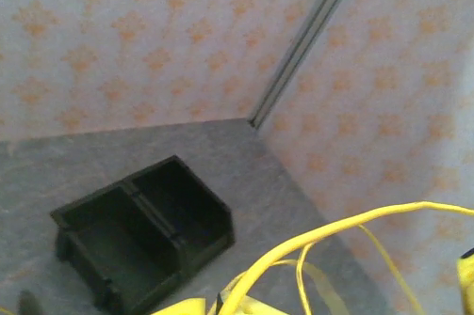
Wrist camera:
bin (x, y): 140,232
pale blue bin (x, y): not visible
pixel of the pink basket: not in view
